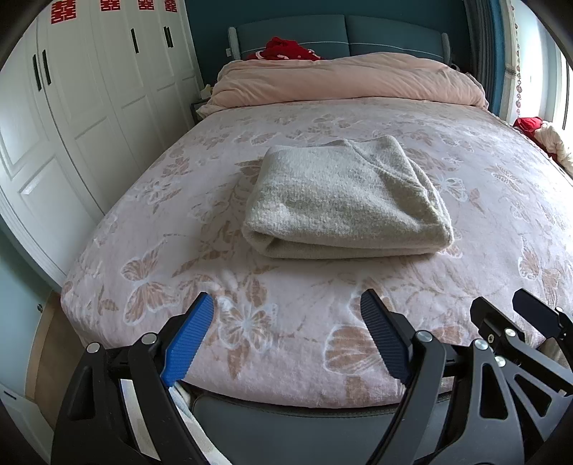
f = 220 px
Which object has the greater depth, the folded beige garment at (344, 200) or the spot at pixel (382, 79)?
=> It's the spot at pixel (382, 79).
Does the bed at (150, 200) sit beyond the 0.2 m mark from the camera?
=> yes
I'd like the distance from the camera to the spot at pixel (236, 268). [m]
=> 0.265 m from the camera.
I need to know: is the spot at pixel (235, 147) nearer the camera than the spot at pixel (290, 307) is?
=> no
how much behind the spot at pixel (213, 274) is the spot at pixel (388, 76)
[m]
=> By about 0.575 m.
Can you tell how far the spot at pixel (164, 242) is from the camera in m?
=> Close to 0.317 m.
